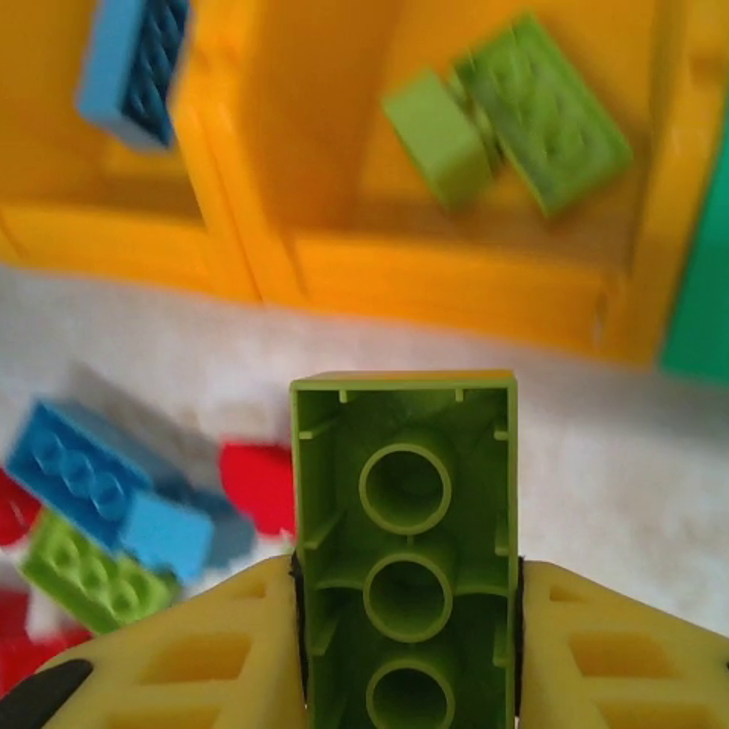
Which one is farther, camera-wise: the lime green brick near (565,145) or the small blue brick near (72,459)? The small blue brick.
